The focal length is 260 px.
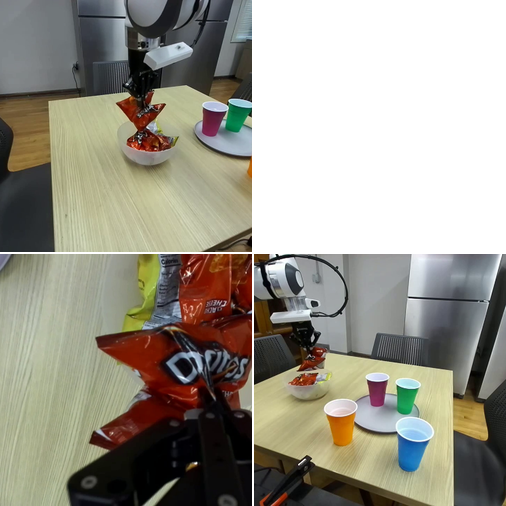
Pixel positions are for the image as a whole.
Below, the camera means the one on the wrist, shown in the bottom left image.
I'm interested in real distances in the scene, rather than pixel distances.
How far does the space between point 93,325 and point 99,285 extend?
0.170 feet

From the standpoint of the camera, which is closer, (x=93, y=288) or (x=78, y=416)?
(x=93, y=288)

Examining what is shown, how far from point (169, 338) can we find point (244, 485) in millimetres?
86

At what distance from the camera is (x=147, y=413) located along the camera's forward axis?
154 millimetres

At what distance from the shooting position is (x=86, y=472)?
94mm

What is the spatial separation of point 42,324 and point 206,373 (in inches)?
11.04

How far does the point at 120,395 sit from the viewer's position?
1.240 ft

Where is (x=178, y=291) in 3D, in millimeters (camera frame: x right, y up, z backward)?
(49, 84, -239)

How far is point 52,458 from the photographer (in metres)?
0.465

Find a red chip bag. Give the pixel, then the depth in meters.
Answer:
(182,362), 0.141 meters

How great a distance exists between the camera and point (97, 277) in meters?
0.317

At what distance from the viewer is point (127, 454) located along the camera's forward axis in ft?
0.330

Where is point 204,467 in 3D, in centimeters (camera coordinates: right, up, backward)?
(2.6, -2.9, -8.3)

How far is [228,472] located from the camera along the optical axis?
3.09 inches

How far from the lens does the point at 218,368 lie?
0.143 m

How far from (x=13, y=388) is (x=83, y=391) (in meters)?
0.112

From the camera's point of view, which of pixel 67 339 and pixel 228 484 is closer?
pixel 228 484

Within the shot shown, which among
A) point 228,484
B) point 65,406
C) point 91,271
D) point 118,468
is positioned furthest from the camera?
point 65,406
